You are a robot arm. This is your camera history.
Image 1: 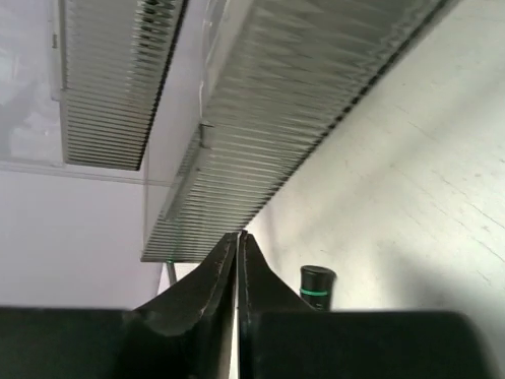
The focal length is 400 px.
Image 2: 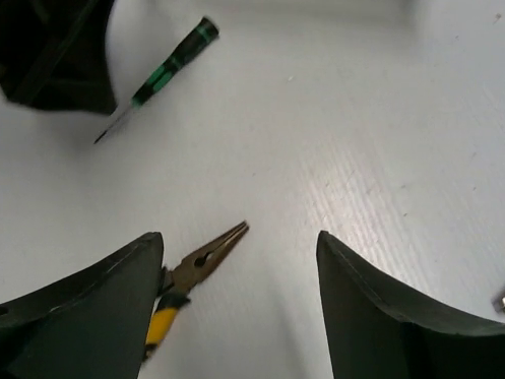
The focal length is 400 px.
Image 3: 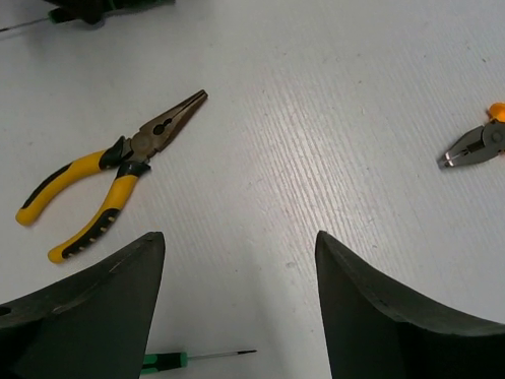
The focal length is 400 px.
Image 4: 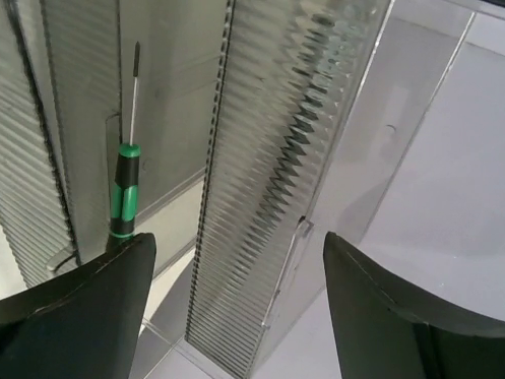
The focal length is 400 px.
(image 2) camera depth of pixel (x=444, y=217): 28.9 cm
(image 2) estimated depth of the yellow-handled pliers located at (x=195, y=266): 29.6 cm
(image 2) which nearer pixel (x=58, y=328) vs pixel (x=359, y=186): pixel (x=58, y=328)
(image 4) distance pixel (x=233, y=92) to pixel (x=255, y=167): 3.1 cm
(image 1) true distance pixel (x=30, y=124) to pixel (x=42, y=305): 35.0 cm
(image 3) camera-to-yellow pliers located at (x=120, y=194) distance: 28.8 cm
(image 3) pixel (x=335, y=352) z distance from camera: 11.3 cm
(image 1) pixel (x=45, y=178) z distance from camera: 62.1 cm
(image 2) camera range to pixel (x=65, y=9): 21.4 cm
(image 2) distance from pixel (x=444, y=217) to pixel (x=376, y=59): 14.2 cm
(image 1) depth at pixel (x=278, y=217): 31.6 cm
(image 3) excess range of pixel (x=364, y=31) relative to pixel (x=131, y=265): 19.9 cm
